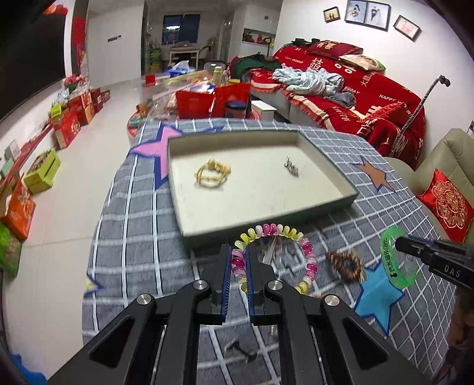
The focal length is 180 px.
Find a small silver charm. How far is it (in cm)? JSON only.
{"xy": [293, 170], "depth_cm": 32.4}
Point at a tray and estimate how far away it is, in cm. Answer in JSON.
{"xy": [259, 193], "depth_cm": 27.7}
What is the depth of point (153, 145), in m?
0.335
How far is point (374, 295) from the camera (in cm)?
18.0
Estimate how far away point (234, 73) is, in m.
2.252
